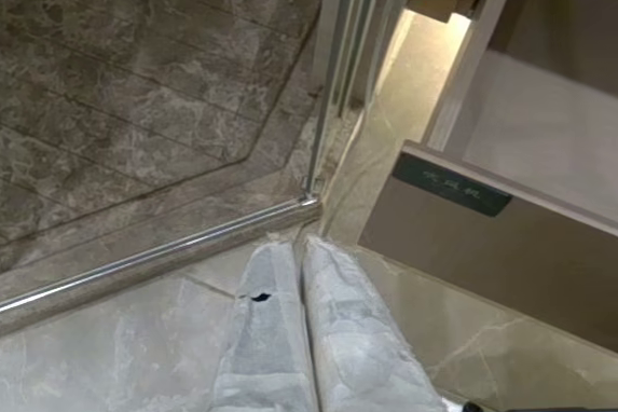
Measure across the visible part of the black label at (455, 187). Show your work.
True span ~ 9.3 cm
Endpoints: (396, 163), (503, 207)
Apparent span = sqrt((503 - 396)**2 + (207 - 163)**2) = 116 px
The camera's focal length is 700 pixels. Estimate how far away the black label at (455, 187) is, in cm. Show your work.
Depth = focal length * true span / apparent span = 700 * 9.3 / 116 = 56.1 cm
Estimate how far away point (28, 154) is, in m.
0.983
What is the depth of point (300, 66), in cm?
103.5
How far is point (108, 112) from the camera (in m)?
1.004
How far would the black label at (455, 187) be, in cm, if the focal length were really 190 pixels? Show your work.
Depth = focal length * true span / apparent span = 190 * 9.3 / 116 = 15.2 cm
